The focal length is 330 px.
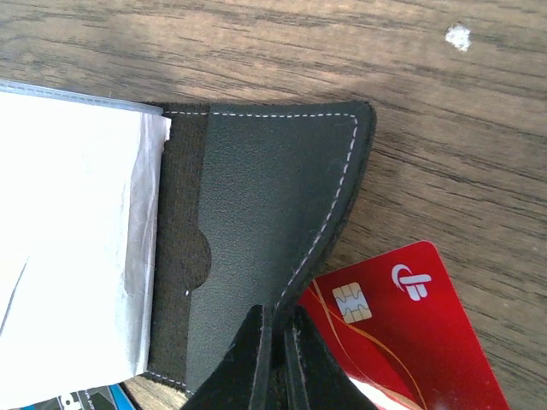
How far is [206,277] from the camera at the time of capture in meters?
0.11

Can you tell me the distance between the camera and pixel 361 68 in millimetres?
92

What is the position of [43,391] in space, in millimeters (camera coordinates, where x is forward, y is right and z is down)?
(109, -75, 61)

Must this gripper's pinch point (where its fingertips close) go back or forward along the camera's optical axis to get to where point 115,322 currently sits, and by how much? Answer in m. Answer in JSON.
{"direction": "forward", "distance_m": 0.019}

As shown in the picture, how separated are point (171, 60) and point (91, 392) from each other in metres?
0.14

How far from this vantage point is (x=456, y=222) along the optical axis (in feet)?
0.28

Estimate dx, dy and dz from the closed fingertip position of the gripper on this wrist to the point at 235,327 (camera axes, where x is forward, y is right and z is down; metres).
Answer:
(0.012, -0.013, 0.005)

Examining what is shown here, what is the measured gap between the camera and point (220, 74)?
0.363 ft

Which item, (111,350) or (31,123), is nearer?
(31,123)

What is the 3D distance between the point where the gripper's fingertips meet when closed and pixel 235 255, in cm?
2.5

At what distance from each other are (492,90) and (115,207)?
11.1 centimetres

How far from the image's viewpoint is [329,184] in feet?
0.30

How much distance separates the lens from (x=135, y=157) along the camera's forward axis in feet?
0.35

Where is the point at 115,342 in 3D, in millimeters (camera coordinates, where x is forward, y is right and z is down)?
(115, -54, 48)

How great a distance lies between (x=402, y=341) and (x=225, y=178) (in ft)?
0.23

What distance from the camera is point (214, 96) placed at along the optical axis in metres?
0.11

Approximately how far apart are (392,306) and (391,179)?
0.04 metres

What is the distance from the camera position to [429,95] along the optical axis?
0.09 metres

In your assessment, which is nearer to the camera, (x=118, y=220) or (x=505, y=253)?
(x=505, y=253)

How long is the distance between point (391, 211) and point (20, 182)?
0.349ft

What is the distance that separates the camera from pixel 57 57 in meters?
0.14

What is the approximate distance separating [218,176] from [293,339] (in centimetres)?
5.6

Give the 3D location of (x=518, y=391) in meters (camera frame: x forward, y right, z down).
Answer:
(0.082, 0.061, 0.046)

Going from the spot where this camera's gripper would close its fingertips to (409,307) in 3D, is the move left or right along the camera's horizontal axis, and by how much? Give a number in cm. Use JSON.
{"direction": "right", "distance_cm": 3.6}
